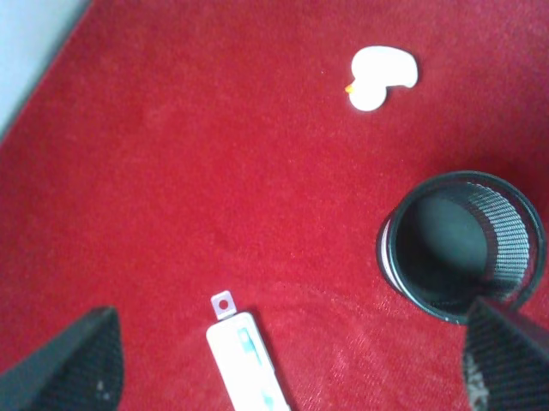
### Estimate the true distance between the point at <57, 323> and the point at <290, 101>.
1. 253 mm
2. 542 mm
1

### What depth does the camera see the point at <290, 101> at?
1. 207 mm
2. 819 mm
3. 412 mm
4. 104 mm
3

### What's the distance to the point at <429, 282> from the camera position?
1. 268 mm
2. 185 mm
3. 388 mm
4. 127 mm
3

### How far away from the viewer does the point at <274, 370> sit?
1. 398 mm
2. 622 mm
1

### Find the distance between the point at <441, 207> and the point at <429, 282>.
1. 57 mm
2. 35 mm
1

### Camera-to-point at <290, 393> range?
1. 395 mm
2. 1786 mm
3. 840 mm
1

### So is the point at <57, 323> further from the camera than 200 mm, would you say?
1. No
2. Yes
2

